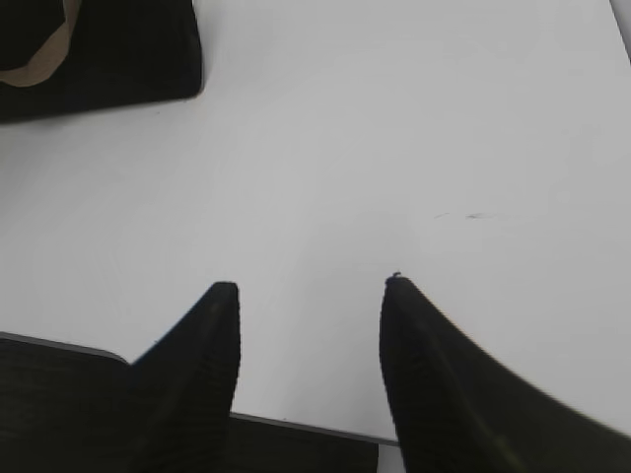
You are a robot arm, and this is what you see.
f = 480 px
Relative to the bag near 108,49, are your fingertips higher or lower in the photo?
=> lower
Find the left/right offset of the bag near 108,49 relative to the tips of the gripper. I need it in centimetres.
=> 15 to the left
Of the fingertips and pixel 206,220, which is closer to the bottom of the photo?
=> the fingertips
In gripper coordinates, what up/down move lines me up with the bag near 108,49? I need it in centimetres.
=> 4 up
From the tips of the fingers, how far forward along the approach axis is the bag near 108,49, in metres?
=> 0.30
